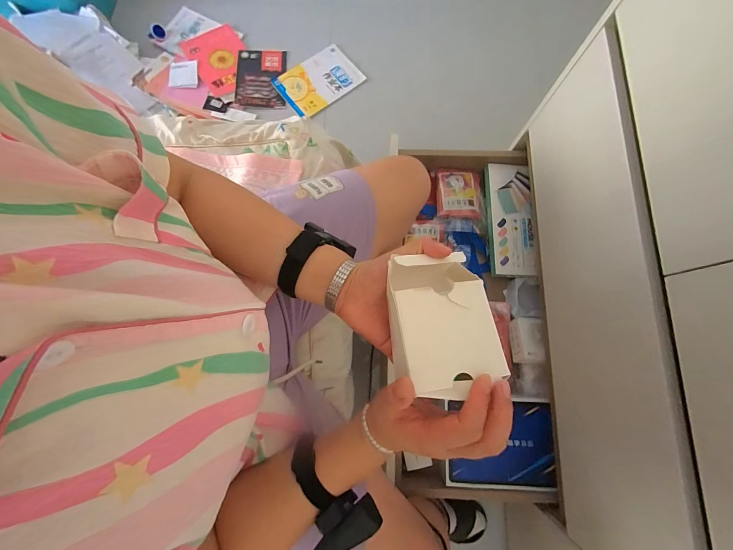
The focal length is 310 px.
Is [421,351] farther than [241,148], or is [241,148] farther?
[241,148]

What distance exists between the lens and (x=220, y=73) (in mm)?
1119

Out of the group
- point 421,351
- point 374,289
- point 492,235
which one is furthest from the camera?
point 492,235

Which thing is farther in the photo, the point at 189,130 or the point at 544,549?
the point at 544,549

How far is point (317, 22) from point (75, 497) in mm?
1611

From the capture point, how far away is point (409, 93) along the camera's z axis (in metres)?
1.230

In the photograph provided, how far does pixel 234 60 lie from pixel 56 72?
1.196 meters

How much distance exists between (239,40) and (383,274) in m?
1.326

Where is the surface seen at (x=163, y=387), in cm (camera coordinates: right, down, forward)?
(-12.0, 6.6, 18.3)

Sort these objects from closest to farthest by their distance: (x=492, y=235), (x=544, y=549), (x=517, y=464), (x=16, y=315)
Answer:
(x=16, y=315), (x=517, y=464), (x=492, y=235), (x=544, y=549)

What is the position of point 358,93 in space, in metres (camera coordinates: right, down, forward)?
(-0.030, -0.669, 1.144)

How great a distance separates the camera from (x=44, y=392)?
14.9 centimetres

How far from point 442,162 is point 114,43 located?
1.228m

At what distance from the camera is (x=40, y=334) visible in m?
0.144

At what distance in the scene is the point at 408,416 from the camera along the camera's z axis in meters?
0.276

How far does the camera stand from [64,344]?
0.150m

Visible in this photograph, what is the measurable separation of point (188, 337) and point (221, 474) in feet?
0.287

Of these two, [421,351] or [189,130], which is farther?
[189,130]

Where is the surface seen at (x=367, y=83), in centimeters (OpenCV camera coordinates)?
(0.4, -71.2, 115.4)

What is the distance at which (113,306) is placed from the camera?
6.49 inches

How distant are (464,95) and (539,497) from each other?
1.301 meters

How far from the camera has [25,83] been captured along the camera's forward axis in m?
0.178

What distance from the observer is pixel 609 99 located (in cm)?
63.4
